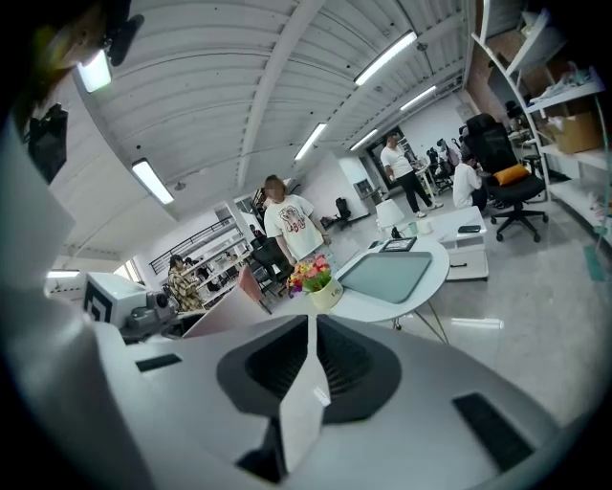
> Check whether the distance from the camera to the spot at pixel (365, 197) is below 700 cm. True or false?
true
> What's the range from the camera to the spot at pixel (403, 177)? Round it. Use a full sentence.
The depth of the spot at pixel (403, 177) is 220 cm.
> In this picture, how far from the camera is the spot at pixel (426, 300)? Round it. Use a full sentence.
The camera depth at the spot at pixel (426, 300) is 29 cm.
